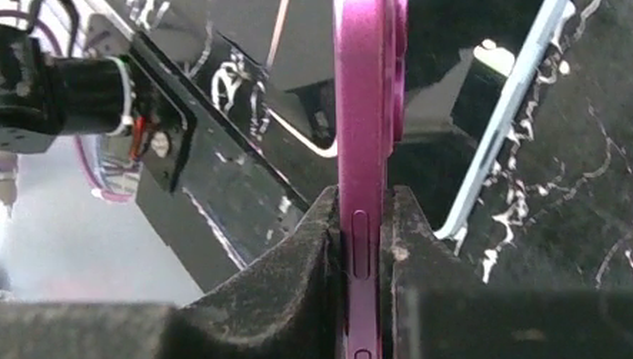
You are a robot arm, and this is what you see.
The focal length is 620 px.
I'm wondering how far the spot at pixel (295, 265) is from the spot at pixel (230, 155). Use centimeters. Just the number.
34.8
Estimate the real-world distance between the spot at pixel (630, 139) and the spot at pixel (457, 103). Use centimeters. Just the number.
7.5
camera to the spot at pixel (230, 155) longer than camera to the spot at pixel (295, 265)?
yep
Estimate the distance between the camera and the spot at pixel (449, 149). Use centimeters. Just the number.
27.3
Depth to the spot at pixel (457, 103), please. Use centimeters. Just the number.
26.6
Calculate the distance from the spot at pixel (449, 149) to the spot at pixel (183, 180). Use centimeters. Just the number.
27.0
How far away from the viewer does the spot at pixel (183, 180) sit? Use centimeters. Just the number.
49.0
